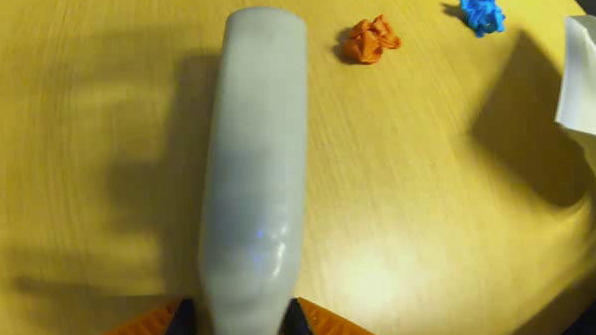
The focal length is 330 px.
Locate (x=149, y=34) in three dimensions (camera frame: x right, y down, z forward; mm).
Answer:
(-84, -90, 158)

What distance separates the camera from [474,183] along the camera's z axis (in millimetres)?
196

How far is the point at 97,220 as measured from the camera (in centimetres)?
13.3

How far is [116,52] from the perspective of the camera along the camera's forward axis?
0.151 metres

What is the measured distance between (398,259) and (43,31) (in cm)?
27.6

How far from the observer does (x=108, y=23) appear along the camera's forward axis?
154 millimetres

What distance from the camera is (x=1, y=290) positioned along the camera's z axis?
10.7 cm

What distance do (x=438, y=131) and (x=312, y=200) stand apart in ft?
0.333

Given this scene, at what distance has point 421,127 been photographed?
19.2 centimetres

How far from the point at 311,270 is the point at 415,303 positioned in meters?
0.074

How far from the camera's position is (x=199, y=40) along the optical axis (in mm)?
164

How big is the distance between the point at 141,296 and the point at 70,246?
47mm

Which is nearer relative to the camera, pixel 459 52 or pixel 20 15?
pixel 20 15

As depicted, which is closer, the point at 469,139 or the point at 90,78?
the point at 90,78

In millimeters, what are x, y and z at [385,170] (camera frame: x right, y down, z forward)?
(50, 2, 178)

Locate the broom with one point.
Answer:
(253, 168)

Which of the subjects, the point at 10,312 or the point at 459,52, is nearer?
the point at 10,312

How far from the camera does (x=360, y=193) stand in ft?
0.563

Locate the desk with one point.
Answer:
[18,148]
